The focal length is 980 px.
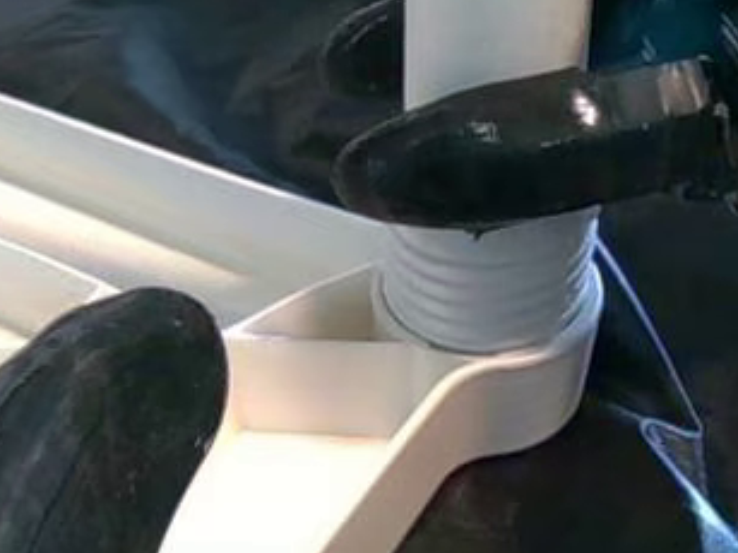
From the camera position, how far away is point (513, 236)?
0.659 feet

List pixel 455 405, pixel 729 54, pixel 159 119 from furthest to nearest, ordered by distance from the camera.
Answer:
pixel 159 119
pixel 455 405
pixel 729 54

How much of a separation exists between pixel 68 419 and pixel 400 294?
153 mm

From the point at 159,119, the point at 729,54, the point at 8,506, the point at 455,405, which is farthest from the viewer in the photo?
the point at 159,119

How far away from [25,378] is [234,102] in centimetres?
30.4

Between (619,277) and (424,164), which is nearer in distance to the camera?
(424,164)

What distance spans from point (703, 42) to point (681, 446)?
0.099 metres

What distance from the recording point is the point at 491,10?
174mm

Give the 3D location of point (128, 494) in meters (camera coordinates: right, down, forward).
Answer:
(-0.019, 0.017, 0.078)

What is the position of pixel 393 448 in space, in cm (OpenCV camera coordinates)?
(0.5, 3.6, 20.5)

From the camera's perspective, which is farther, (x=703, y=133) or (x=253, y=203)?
(x=253, y=203)

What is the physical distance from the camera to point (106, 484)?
0.074m

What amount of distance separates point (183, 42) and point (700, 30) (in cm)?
26.9

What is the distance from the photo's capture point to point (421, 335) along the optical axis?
0.224m

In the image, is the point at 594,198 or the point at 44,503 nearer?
the point at 44,503

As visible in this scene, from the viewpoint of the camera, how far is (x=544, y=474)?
9.07 inches

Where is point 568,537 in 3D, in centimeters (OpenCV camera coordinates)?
(4.5, 5.8, 21.7)

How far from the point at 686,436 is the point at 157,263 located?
0.491 ft

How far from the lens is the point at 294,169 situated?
13.15 inches

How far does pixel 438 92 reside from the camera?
18.7 cm

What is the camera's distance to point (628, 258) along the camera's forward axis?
0.285 m

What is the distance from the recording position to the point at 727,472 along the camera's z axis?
0.739 ft

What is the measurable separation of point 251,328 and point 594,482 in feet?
0.286
